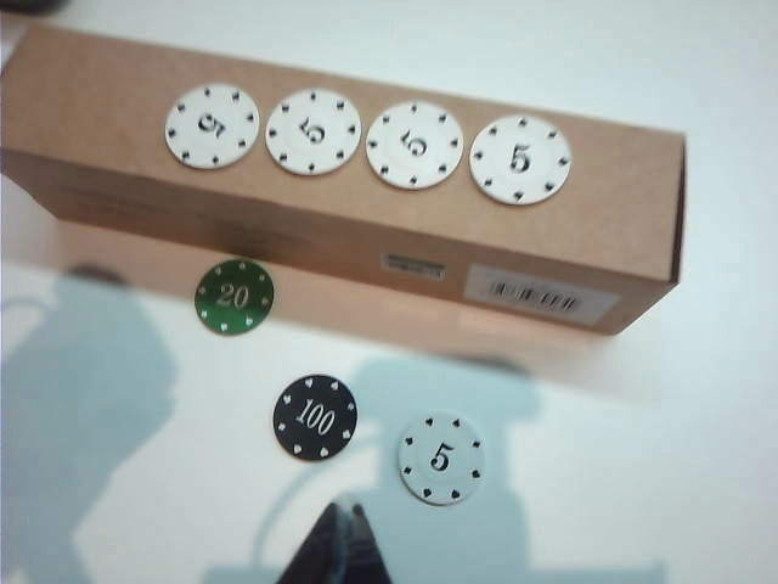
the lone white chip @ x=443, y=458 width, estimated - 0.038 meters
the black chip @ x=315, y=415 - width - 0.039 meters
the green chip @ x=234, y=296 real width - 0.039 meters
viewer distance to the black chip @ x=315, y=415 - 0.254 meters
